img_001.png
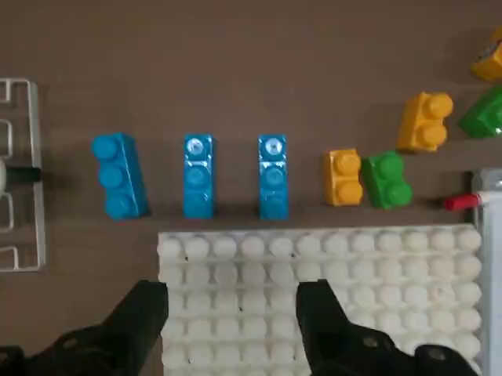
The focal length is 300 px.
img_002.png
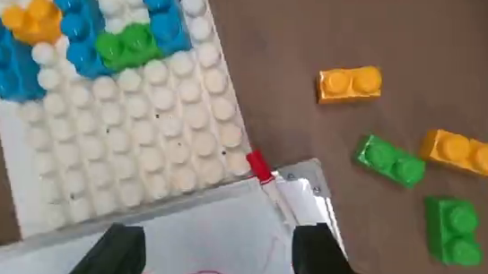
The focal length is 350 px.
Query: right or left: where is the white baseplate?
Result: Left
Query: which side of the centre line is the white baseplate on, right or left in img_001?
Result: Right
